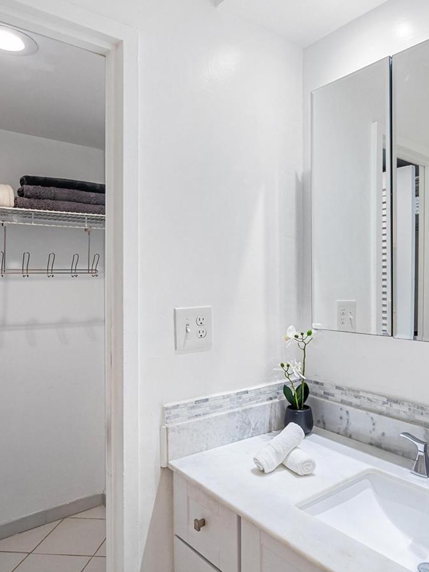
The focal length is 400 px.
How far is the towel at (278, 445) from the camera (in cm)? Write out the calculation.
Edge pixels: (256, 468), (301, 427)
True span ≈ 17.6 cm
Apparent span = √((301 − 256)² + (468 − 427)²) = 61 px
Distance = focal length × true span ÷ apparent span = 400 × 17.6 ÷ 61 = 115.4 cm
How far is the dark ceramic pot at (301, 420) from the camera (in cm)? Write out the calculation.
Edge pixels: (306, 404), (306, 436)
True span ≈ 11.3 cm
Apparent span = 436 − 404 = 32 px
Distance = focal length × true span ÷ apparent span = 400 × 11.3 ÷ 32 = 141.2 cm
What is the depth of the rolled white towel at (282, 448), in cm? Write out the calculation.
Edge pixels: (256, 467), (300, 426)
True span ≈ 17.7 cm
Apparent span = √((300 − 256)² + (467 − 426)²) = 60 px
Distance = focal length × true span ÷ apparent span = 400 × 17.7 ÷ 60 = 118.0 cm
